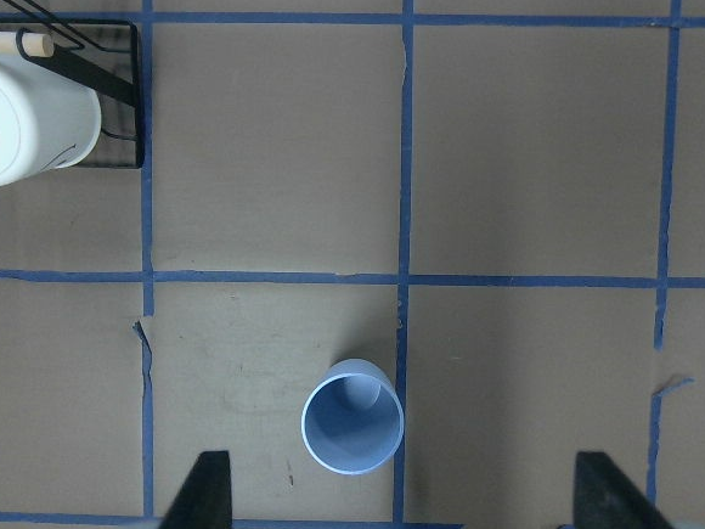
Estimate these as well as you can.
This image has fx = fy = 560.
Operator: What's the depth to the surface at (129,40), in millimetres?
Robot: 514 mm
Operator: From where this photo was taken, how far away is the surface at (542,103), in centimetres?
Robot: 51.7 cm
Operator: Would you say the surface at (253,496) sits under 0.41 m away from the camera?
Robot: no
